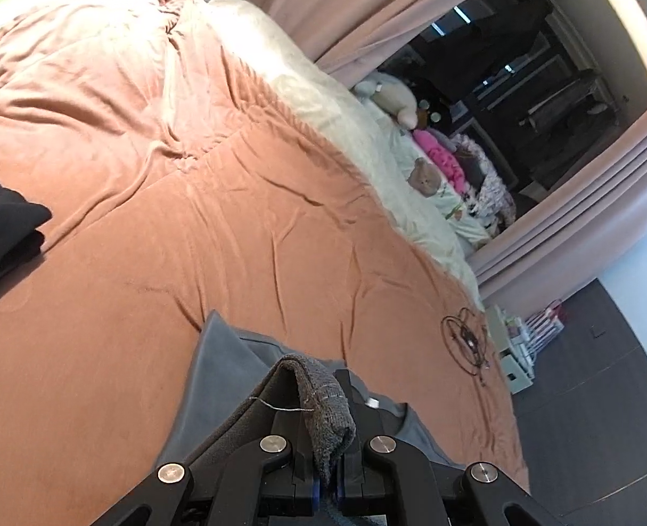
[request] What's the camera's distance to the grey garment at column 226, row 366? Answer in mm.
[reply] 331 millimetres
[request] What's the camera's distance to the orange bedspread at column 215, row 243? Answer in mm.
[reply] 455 millimetres
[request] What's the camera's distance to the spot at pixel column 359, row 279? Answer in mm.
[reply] 696 millimetres
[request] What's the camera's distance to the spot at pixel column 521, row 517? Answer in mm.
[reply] 43 millimetres
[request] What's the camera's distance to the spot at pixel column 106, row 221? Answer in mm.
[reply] 334 millimetres
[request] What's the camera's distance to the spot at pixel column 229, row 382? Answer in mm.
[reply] 321 millimetres
